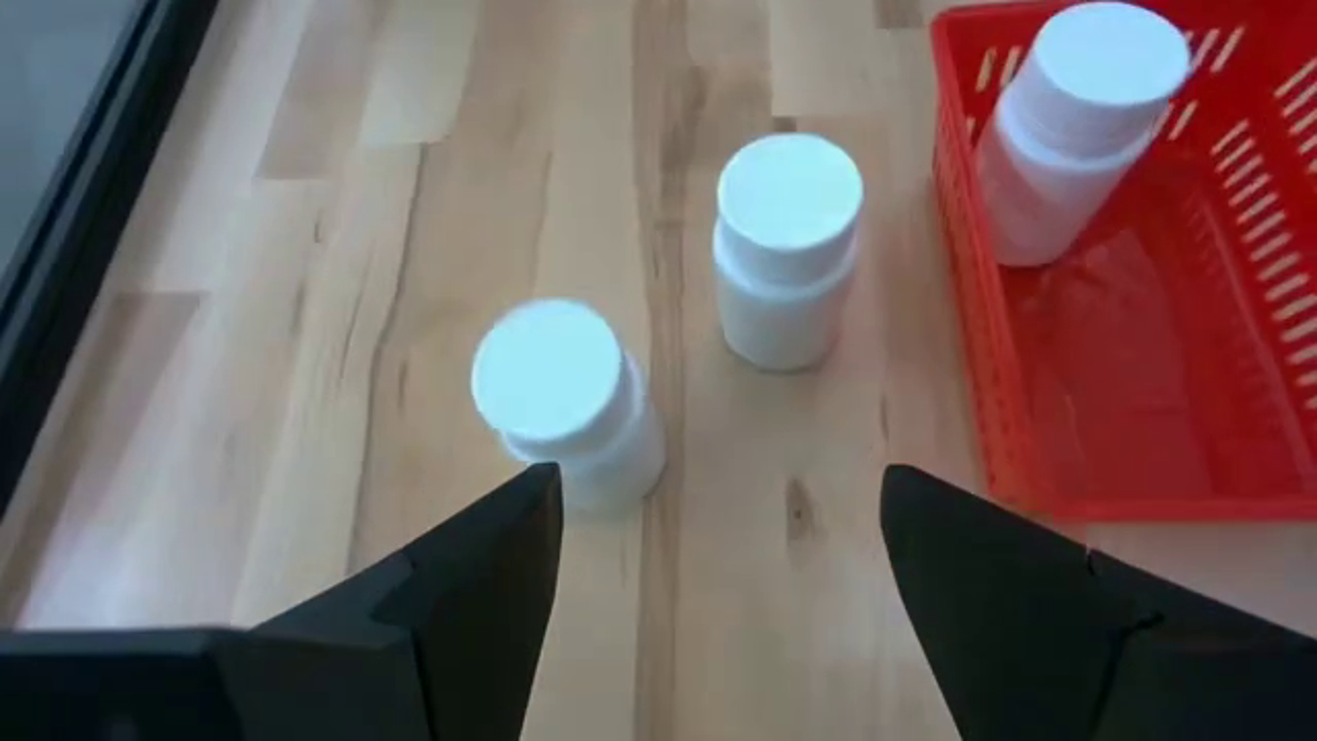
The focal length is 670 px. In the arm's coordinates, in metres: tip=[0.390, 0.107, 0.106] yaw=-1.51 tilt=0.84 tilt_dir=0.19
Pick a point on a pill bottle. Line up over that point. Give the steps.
Pill bottle: pixel (564, 404)
Where the gripper would land: (751, 595)
Offset right in the picture ≈ -0.036 m
Offset up in the picture ≈ 0.030 m
Picture right, in the arm's axes = (cos(yaw), sin(yaw)) = (cos(-1.51), sin(-1.51)) = (0.061, -0.998)
Picture up, in the arm's axes = (-sin(yaw), cos(yaw)) = (0.998, 0.061)
Move = offset right × picture right + offset up × picture up = -0.036 × (0.061, -0.998) + 0.030 × (0.998, 0.061) = (0.028, 0.038) m
Goal = tip + move = (0.390, 0.107) + (0.028, 0.038) = (0.418, 0.145) m
Length of the move = √(0.028² + 0.038²) = 0.047 m
Lined up before the move (within 0.02 m)? 0.047 ≥ 0.02, so no
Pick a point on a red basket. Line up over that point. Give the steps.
Red basket: pixel (1141, 346)
Where the gripper would land: (751, 595)
Offset right in the picture ≈ 0.128 m
Offset up in the picture ≈ 0.071 m
Picture right, in the arm's axes = (cos(yaw), sin(yaw)) = (cos(-1.51), sin(-1.51)) = (0.061, -0.998)
Picture up, in the arm's axes = (-sin(yaw), cos(yaw)) = (0.998, 0.061)
Move = offset right × picture right + offset up × picture up = 0.128 × (0.061, -0.998) + 0.071 × (0.998, 0.061) = (0.079, -0.123) m
Goal = tip + move = (0.390, 0.107) + (0.079, -0.123) = (0.469, -0.016) m
Length of the move = √(0.079² + (-0.123)²) = 0.146 m
Lined up before the move (within 0.02 m)? 0.146 ≥ 0.02, so no
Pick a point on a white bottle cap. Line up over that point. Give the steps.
White bottle cap: pixel (1104, 71)
Where the gripper would land: (751, 595)
Offset right in the picture ≈ 0.097 m
Offset up in the picture ≈ 0.109 m
Picture right, in the arm's axes = (cos(yaw), sin(yaw)) = (cos(-1.51), sin(-1.51)) = (0.061, -0.998)
Picture up, in the arm's axes = (-sin(yaw), cos(yaw)) = (0.998, 0.061)
Move = offset right × picture right + offset up × picture up = 0.097 × (0.061, -0.998) + 0.109 × (0.998, 0.061) = (0.115, -0.090) m
Goal = tip + move = (0.390, 0.107) + (0.115, -0.090) = (0.505, 0.017) m
Length of the move = √(0.115² + (-0.090)²) = 0.146 m
Lined up before the move (within 0.02 m)? 0.146 ≥ 0.02, so no
